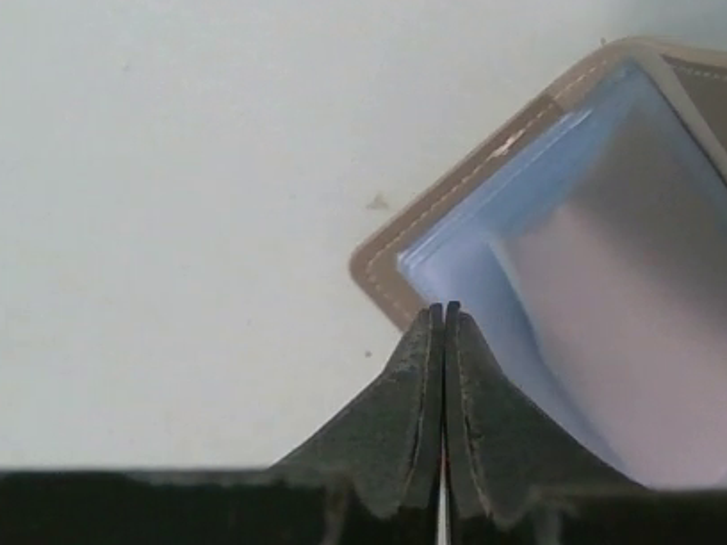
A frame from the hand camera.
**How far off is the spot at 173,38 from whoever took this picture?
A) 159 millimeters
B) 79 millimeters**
A)

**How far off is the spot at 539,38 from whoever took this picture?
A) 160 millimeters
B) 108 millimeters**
A)

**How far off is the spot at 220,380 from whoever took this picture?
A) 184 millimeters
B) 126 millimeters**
A)

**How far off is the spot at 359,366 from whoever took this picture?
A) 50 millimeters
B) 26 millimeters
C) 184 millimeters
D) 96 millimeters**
C)

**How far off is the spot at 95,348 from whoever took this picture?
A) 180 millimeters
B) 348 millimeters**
A)

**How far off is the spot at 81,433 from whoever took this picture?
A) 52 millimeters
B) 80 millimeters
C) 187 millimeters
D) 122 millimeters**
C)

